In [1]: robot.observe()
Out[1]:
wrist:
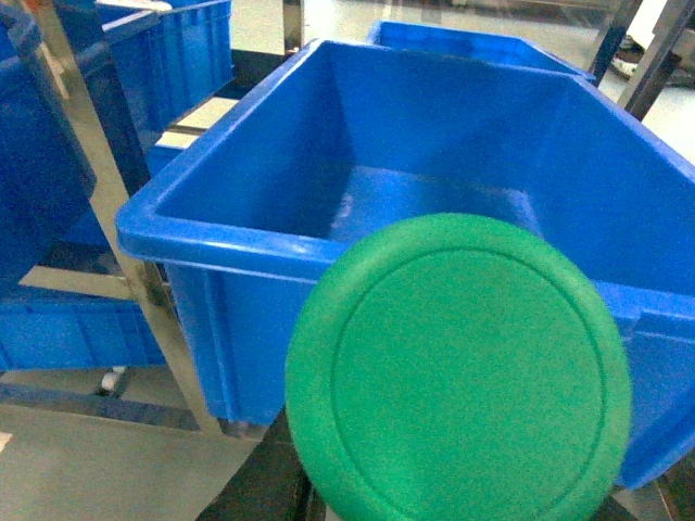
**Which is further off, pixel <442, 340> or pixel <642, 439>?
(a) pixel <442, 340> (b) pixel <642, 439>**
b

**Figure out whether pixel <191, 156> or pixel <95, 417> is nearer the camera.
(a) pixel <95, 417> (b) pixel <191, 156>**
b

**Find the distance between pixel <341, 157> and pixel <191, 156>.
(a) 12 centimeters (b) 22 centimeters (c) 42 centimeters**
c

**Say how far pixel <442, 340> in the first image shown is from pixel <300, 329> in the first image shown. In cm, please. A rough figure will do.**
2 centimeters

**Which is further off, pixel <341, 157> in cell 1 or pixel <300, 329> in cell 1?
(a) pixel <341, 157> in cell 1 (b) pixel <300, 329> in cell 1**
a

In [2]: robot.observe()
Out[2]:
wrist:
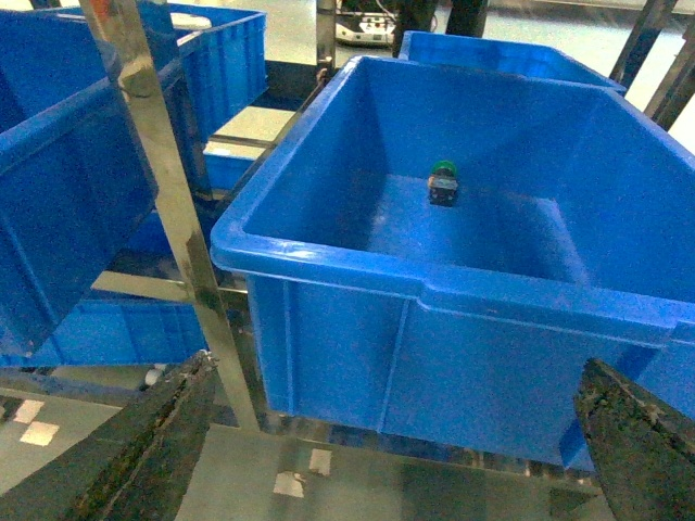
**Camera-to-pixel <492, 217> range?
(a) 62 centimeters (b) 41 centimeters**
a

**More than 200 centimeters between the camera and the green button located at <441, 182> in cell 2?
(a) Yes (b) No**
b

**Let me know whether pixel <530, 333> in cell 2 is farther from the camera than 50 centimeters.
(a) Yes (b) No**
b

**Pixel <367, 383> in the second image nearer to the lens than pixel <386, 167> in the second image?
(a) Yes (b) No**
a

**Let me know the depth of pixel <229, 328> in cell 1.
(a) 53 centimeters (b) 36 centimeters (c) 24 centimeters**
c

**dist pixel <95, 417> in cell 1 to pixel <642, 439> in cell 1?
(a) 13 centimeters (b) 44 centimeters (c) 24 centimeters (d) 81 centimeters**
d

